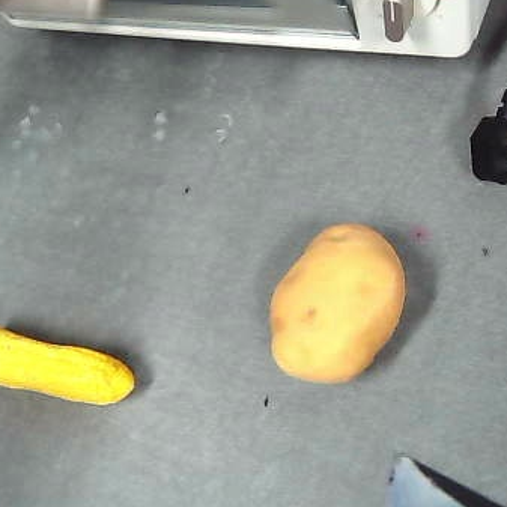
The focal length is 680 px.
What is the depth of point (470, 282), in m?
0.38
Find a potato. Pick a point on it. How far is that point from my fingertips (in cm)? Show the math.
Where the fingertips would meet: pixel (156, 470), depth ≈ 13.4 cm
Potato: pixel (336, 303), depth ≈ 35.2 cm
Ahead = object depth − fingertip depth = 35.2 − 13.4 = 21.8 cm
Right of the fingertips ≈ 9.3 cm
Down from the fingertips ≈ -4.5 cm
Total distance = √(ahead² + right² + down²) = √(21.8² + 9.3² + (-4.5)²) = 24.1 cm
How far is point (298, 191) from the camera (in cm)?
44.3
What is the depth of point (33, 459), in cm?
46.0
